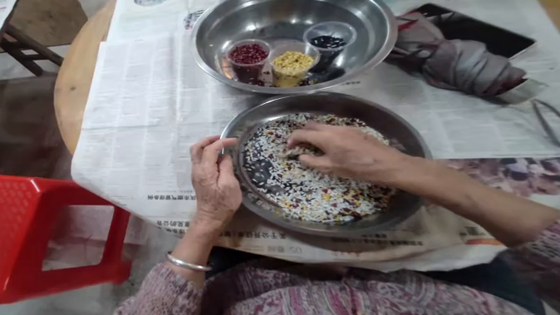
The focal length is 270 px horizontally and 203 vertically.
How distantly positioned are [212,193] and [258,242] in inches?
4.41

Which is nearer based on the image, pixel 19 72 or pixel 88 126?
pixel 88 126

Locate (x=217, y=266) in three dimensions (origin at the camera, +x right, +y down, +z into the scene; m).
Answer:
(-0.091, 0.213, 0.405)

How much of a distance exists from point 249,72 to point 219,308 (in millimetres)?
428

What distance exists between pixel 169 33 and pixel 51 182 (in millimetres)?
477

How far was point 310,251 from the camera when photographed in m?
0.381

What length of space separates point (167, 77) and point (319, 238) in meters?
0.401

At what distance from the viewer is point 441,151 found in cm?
46.0

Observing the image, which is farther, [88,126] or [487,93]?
[487,93]

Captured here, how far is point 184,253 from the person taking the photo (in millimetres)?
309

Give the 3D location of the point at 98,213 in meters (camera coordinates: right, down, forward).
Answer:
(-0.628, 0.282, 0.825)

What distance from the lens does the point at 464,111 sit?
48.2cm

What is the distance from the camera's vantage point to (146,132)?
39.9cm

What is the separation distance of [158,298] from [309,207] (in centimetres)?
22.8

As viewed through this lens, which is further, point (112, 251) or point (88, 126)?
point (112, 251)

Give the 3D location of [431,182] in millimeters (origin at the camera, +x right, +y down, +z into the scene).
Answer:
(126, 28, 318)

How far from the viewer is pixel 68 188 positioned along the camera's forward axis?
0.442m

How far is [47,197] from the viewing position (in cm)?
41.5

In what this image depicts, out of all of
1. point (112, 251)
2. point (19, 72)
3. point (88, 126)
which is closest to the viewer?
point (88, 126)

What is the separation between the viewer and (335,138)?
346mm

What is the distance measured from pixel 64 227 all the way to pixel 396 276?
0.947m

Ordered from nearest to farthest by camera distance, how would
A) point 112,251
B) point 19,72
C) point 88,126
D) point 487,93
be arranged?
point 88,126 → point 487,93 → point 112,251 → point 19,72

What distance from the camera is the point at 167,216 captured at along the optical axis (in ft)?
1.185
